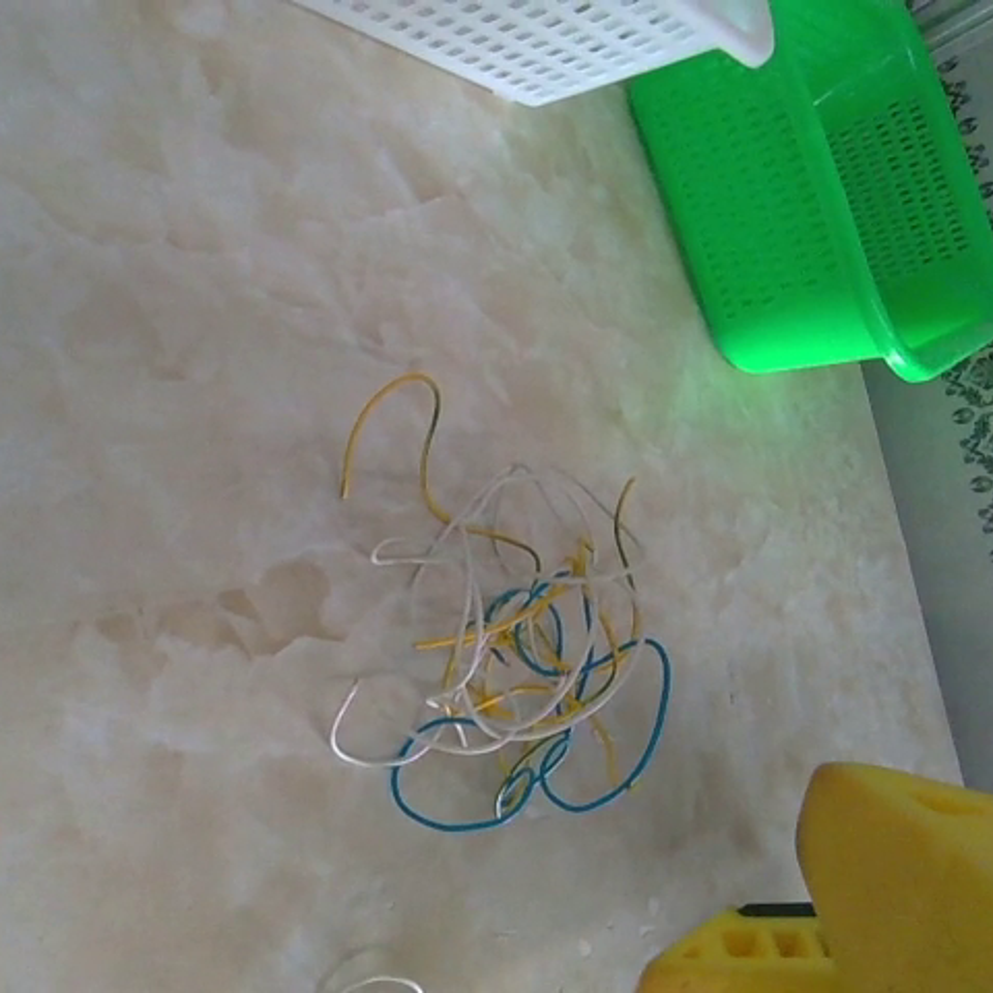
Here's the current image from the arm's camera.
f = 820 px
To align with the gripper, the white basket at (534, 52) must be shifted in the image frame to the left.
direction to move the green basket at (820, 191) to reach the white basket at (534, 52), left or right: left
